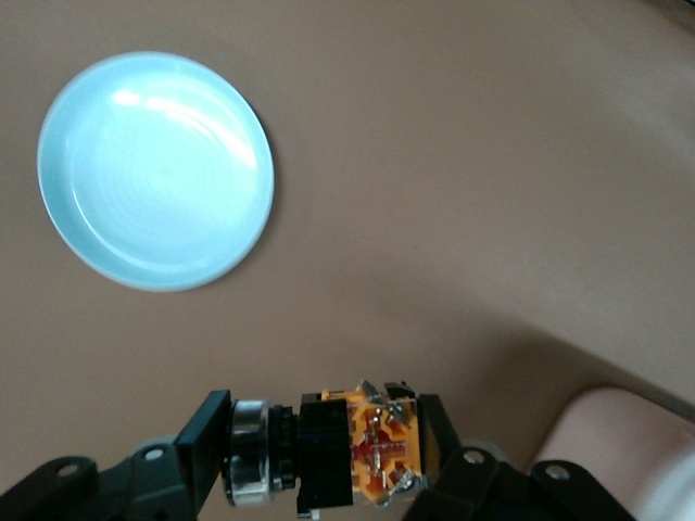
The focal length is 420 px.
Taking the orange switch seen at (344, 453) as the reference, how far behind it is the glossy smooth blue plate seen at (156, 172) in depth?
A. 8.3 inches B. 14.0 inches

A. 8.3 inches

Distance of the matt brown table cover seen at (489, 163) from the lens?
A. 29.4 inches B. 7.0 inches C. 14.3 inches

C. 14.3 inches

What's the range from the camera to the point at (134, 423)?
A. 14.8 inches B. 27.8 inches

A. 14.8 inches

Looking at this photo, what's the depth of the point at (569, 330)?
A. 15.3 inches B. 26.0 inches

A. 15.3 inches

The point at (443, 128) is how far from the camera?
A. 29.6 inches B. 20.4 inches C. 14.1 inches

C. 14.1 inches

Depth of the point at (483, 406) from the viewer?
A. 71.9 inches B. 15.5 inches C. 25.9 inches D. 43.2 inches

B. 15.5 inches

how about the point at (445, 185), is it farther than 20 inches from the camera
A. Yes B. No

B. No

How far away does the point at (409, 269) sit from the point where this was shot?
A. 7.0 inches B. 14.7 inches

B. 14.7 inches

